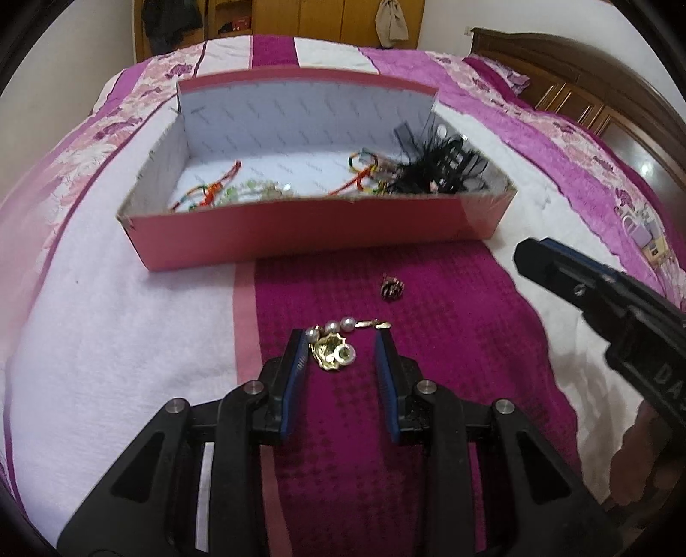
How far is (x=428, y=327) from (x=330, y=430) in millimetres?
73

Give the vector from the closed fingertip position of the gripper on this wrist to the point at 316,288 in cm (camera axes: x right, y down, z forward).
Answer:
(-1.2, -2.6, 1.2)

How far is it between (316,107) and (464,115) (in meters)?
0.409

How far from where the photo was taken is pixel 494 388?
0.110 meters

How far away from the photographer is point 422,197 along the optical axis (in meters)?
0.137

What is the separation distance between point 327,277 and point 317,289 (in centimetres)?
1.0

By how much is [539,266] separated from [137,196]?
21.6 centimetres

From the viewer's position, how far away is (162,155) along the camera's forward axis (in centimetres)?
15.9

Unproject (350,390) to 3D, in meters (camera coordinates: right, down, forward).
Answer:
(0.006, 0.052, 0.109)

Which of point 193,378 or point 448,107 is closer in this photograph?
point 193,378

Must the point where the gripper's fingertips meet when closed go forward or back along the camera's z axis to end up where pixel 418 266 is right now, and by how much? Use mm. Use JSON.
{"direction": "forward", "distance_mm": 31}

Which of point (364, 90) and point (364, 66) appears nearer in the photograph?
point (364, 90)

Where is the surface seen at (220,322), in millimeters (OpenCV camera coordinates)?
(-59, 25, 122)

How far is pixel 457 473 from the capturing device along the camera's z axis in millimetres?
43

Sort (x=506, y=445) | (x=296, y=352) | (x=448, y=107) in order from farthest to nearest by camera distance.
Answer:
(x=448, y=107) → (x=296, y=352) → (x=506, y=445)

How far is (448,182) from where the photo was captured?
6.08 inches

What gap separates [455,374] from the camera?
0.116 meters

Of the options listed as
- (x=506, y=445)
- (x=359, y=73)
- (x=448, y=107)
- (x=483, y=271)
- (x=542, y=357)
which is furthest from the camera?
(x=448, y=107)

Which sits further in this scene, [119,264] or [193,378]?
[119,264]

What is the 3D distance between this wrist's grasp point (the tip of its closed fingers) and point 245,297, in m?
0.053

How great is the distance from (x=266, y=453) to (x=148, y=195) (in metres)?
0.168

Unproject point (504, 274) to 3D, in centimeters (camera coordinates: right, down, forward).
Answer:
(12.3, 0.1, 16.7)

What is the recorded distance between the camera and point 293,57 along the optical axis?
737 mm

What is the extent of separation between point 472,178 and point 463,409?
0.146 m

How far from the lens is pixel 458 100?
611 millimetres

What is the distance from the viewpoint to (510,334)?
13.3 cm

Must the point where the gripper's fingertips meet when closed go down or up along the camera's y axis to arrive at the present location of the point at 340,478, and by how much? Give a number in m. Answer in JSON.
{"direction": "down", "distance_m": 0.048}
